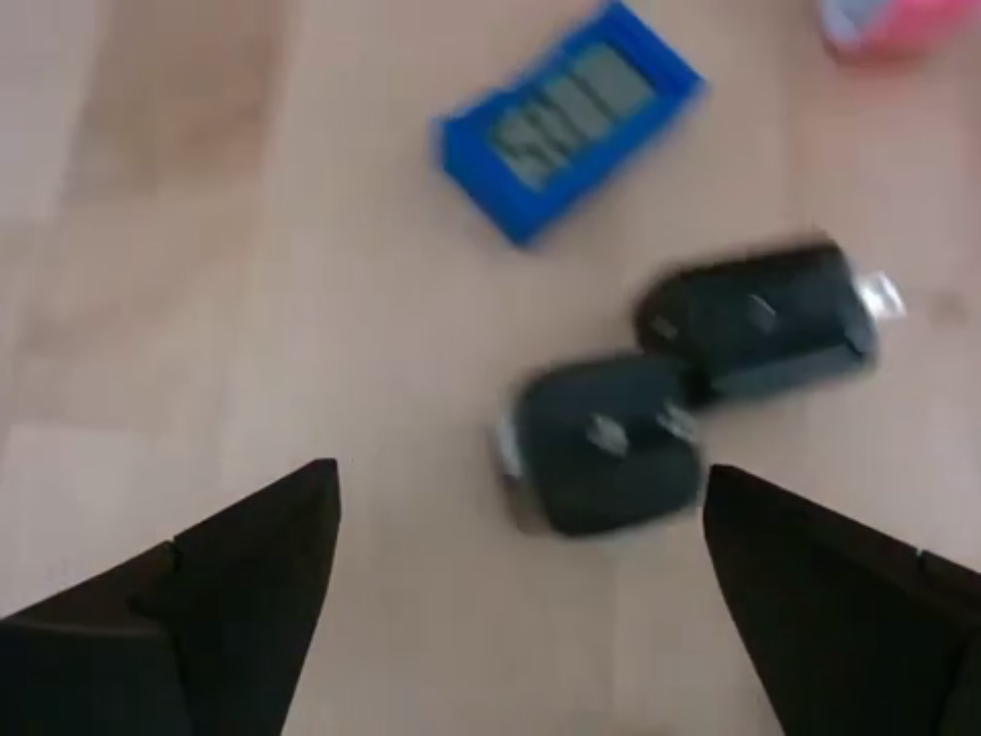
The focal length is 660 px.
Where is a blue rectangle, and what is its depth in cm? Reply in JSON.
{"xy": [526, 205], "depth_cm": 15.6}
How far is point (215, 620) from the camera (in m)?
0.065
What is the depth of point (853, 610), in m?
0.071
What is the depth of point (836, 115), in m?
0.189
